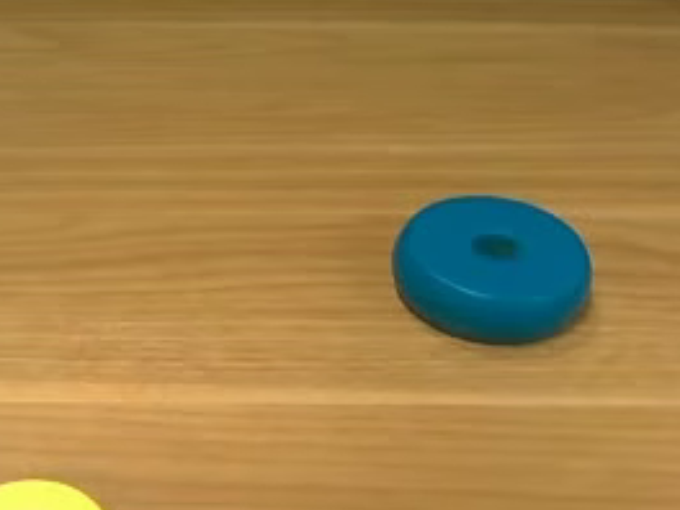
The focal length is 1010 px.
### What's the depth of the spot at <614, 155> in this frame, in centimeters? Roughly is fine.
That's 45 centimeters.

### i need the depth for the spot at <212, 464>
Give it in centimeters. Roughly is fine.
The camera is 28 centimeters from the spot at <212, 464>.

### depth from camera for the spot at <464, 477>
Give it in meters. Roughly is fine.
The depth is 0.29 meters.

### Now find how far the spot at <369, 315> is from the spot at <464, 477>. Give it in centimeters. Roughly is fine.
Somewhere around 8 centimeters.

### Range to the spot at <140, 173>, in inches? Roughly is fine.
Maybe 16 inches.

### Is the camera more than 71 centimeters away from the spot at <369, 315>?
no

